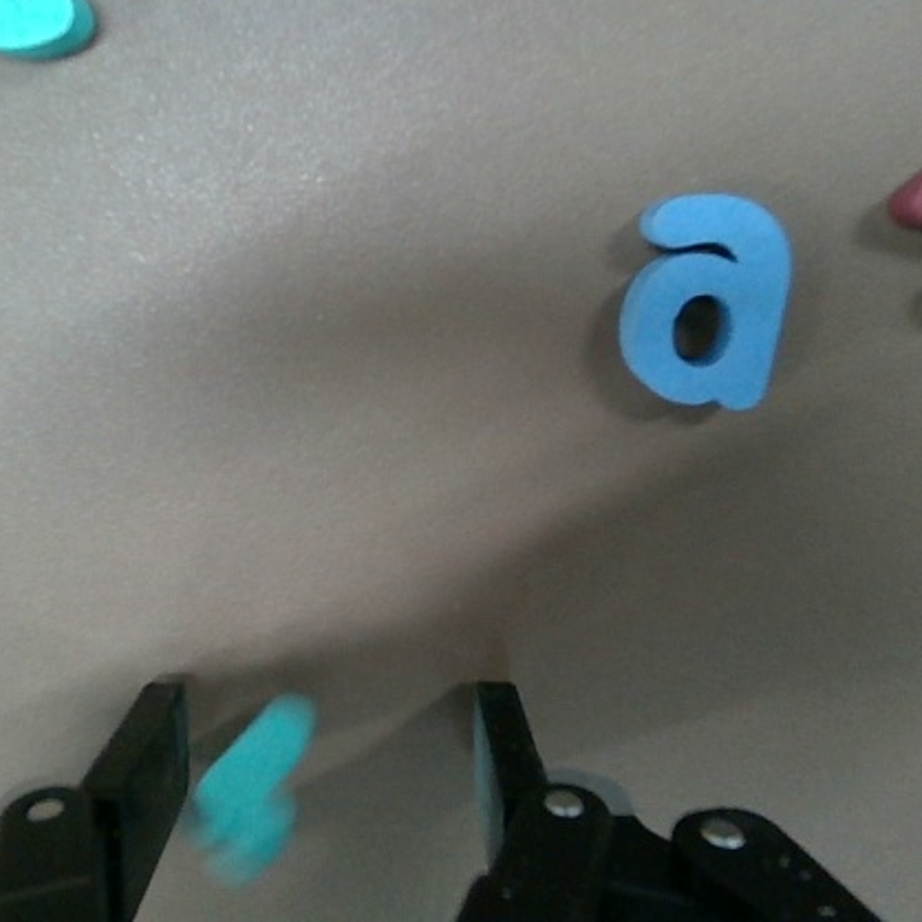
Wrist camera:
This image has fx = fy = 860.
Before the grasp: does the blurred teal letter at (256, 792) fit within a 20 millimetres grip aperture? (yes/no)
No.
